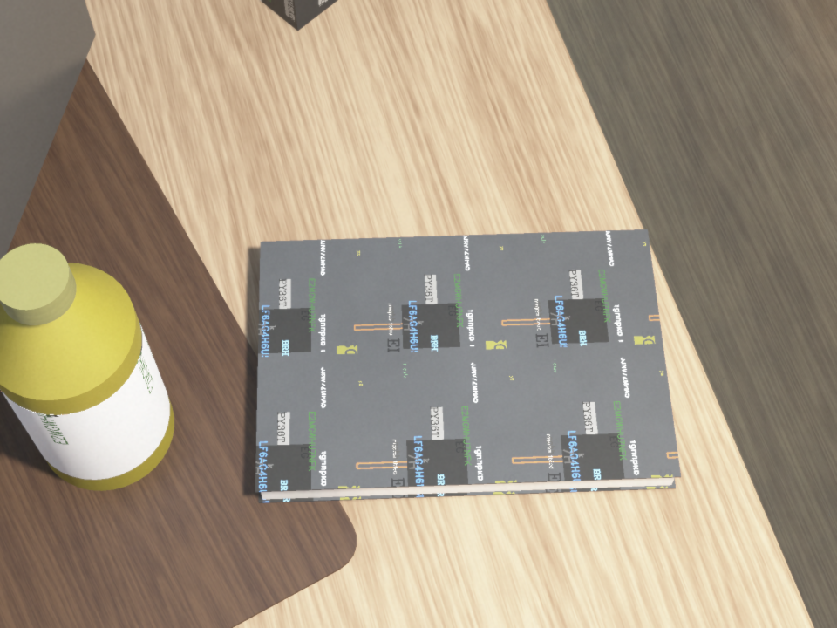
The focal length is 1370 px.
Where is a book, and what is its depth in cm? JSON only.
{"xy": [461, 367], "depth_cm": 66.8}
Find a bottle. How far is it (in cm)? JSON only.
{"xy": [80, 370], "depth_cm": 56.0}
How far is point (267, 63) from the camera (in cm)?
77.8
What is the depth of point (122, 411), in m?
0.596
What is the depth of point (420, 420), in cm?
65.5
